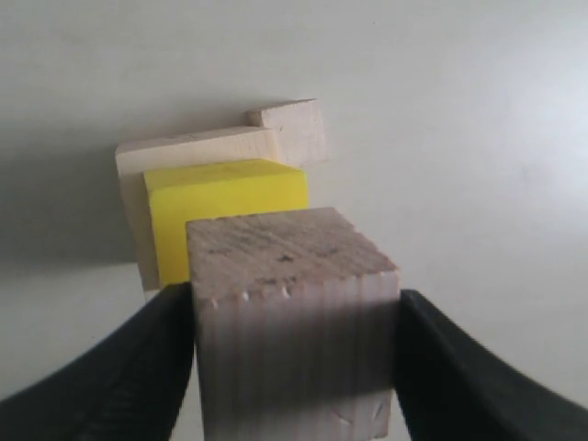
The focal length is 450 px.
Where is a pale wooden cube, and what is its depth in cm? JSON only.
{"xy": [295, 119], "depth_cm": 27.6}
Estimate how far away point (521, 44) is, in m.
0.37
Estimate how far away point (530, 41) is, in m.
0.37
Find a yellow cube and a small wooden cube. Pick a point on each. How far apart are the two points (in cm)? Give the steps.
Yellow cube: pixel (255, 186), depth: about 17.2 cm
Small wooden cube: pixel (297, 294), depth: about 10.6 cm
Difference in the image plane: about 3.1 cm
Depth difference = 17.2 - 10.6 = 6.6 cm
Straight-line distance = sqrt(difference in the image plane^2 + depth difference^2) = sqrt(3.1^2 + 6.6^2) = 7.3 cm
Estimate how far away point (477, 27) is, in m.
0.35
